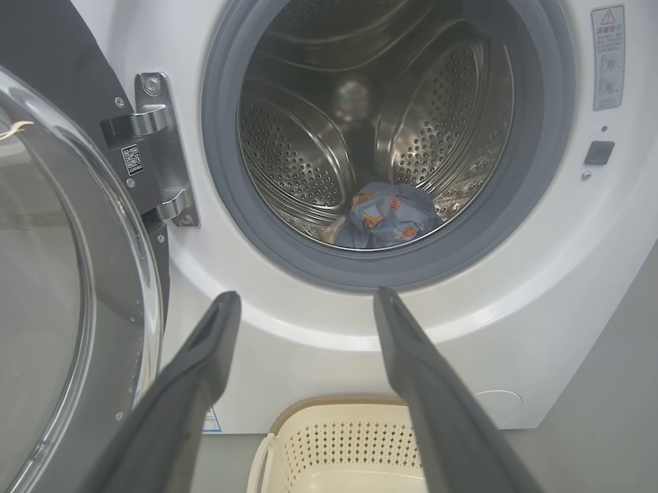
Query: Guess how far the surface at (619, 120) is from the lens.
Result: 29.3 cm.
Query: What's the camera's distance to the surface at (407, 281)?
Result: 39.3 cm.
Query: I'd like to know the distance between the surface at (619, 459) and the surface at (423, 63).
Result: 70.1 cm.
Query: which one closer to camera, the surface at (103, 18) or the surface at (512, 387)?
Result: The surface at (103, 18).
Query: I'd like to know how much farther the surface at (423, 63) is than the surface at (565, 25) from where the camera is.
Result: 31.4 cm.
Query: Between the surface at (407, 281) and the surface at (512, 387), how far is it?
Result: 23.2 cm.
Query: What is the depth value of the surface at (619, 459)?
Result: 51.0 cm.
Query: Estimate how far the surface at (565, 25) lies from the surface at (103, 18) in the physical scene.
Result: 34.7 cm.
